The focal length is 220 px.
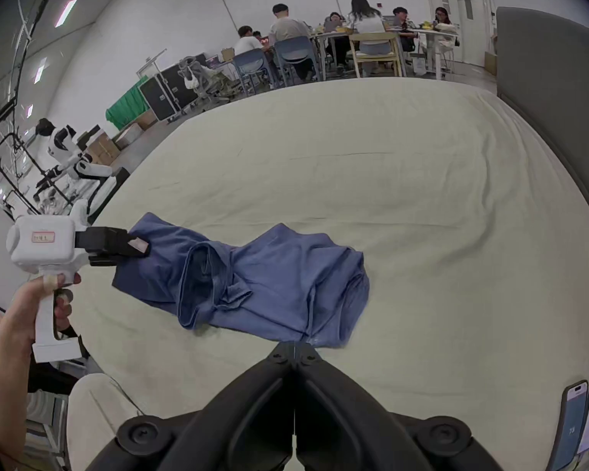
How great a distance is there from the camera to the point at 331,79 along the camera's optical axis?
9.354ft

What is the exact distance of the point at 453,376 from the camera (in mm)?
186

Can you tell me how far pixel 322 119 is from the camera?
2.200 feet

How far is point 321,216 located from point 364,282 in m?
0.154

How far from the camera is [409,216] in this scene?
13.75 inches

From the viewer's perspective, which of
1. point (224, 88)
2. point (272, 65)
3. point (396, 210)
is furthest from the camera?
point (224, 88)

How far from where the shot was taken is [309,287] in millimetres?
288

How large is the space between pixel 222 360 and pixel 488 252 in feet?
1.489

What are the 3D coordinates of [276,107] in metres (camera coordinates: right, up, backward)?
(-0.082, 0.582, -0.889)

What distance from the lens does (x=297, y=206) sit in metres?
0.435

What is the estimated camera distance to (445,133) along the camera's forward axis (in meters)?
0.476

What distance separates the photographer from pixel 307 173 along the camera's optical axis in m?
0.495

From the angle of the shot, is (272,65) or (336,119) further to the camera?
(272,65)

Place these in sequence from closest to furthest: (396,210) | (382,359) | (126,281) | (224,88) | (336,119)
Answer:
(382,359) < (126,281) < (396,210) < (336,119) < (224,88)

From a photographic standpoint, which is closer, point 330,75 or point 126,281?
point 126,281

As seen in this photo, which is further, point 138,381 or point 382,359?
point 138,381

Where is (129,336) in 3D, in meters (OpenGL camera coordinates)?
(-0.358, -0.209, -0.348)

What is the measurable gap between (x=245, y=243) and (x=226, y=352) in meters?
0.201

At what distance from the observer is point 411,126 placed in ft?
1.740

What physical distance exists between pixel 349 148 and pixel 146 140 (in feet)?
19.353

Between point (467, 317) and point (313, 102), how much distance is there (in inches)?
35.58

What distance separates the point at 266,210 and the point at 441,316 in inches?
14.53

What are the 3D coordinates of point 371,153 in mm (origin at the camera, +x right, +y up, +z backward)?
(182, 200, -486)
